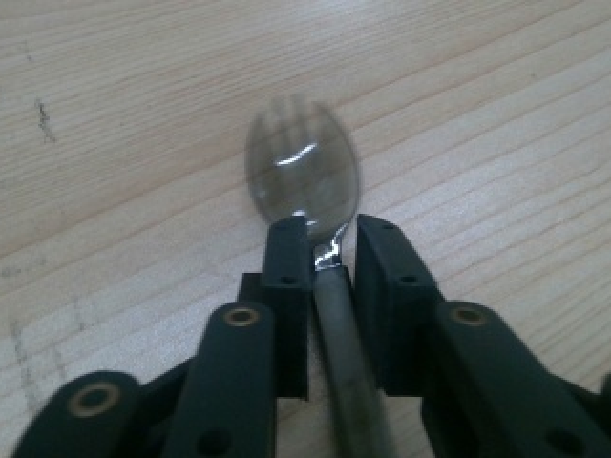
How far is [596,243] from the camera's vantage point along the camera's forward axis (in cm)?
12.1

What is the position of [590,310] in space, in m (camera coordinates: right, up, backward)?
(0.077, -0.022, -0.114)

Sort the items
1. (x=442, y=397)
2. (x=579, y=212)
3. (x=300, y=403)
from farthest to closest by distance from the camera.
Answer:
(x=579, y=212) → (x=300, y=403) → (x=442, y=397)

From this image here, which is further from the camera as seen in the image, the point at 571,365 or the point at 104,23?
the point at 104,23

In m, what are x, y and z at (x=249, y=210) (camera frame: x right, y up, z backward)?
(-0.017, 0.005, -0.122)

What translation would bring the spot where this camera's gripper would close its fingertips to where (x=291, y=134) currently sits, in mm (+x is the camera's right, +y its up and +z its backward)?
(-9, 36, -9)

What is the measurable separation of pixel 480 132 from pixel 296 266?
3.44 inches

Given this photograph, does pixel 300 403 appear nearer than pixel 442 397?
No

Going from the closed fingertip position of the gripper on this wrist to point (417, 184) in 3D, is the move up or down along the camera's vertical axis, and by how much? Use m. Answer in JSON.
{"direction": "up", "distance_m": 0.021}

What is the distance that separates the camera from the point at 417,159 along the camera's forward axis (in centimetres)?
13.0

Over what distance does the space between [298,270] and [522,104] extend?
10.6 centimetres

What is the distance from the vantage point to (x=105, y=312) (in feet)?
0.362

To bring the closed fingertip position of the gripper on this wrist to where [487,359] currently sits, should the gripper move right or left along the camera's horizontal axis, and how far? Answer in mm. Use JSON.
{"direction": "right", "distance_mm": 21}

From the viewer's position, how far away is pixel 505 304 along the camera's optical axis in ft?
0.374

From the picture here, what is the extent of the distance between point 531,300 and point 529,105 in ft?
0.217

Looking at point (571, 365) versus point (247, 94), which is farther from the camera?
point (247, 94)

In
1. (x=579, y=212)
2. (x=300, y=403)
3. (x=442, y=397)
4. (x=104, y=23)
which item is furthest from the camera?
(x=104, y=23)

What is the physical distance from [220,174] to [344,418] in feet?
0.255

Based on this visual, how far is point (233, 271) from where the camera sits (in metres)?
0.115

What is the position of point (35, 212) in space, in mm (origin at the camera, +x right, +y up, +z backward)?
(-81, 5, -120)

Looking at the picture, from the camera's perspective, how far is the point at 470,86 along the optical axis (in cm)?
14.1

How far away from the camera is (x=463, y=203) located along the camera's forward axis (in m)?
0.125

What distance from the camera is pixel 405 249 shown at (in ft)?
0.280

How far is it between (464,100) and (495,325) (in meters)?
0.094

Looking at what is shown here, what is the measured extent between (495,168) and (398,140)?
0.031 metres

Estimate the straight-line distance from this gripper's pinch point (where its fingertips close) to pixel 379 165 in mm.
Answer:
36

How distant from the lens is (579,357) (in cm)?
10.9
